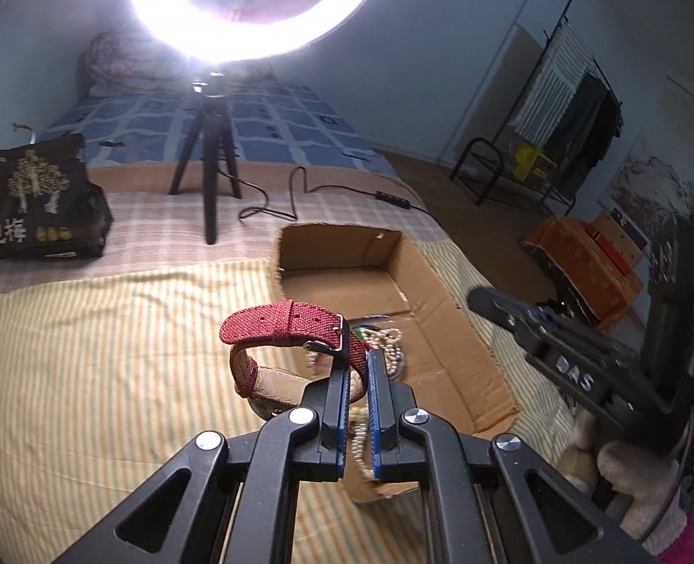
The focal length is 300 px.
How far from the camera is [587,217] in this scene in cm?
241.4

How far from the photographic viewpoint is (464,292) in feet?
1.405

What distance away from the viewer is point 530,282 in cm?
133.0

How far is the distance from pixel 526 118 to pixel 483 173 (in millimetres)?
765

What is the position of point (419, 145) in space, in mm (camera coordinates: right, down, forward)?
(515, -984, 1953)

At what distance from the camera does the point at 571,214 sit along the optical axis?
2.570m

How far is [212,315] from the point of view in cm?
27.2

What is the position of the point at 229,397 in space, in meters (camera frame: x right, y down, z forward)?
(-0.099, 0.097, 0.225)

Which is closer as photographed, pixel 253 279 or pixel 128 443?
pixel 128 443

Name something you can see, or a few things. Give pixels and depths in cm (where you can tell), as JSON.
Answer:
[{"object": "yellow striped cloth", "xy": [88, 344]}, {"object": "tripod", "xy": [210, 169], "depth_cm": 31.3}, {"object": "clothes rack", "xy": [564, 115], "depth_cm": 153.6}, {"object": "open cardboard box", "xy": [445, 310], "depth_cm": 32.0}, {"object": "black snack bag", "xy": [35, 203]}, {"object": "red woven watch strap", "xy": [288, 322], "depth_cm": 10.5}]

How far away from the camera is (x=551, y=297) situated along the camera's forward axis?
4.305ft

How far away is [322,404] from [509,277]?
1425 mm

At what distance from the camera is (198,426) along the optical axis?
0.648 feet

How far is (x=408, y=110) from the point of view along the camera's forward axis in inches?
67.10

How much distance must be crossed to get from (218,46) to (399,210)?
422 mm

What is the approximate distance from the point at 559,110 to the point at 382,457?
2410 mm

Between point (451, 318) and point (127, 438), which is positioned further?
point (451, 318)

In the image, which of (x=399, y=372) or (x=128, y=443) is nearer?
(x=128, y=443)
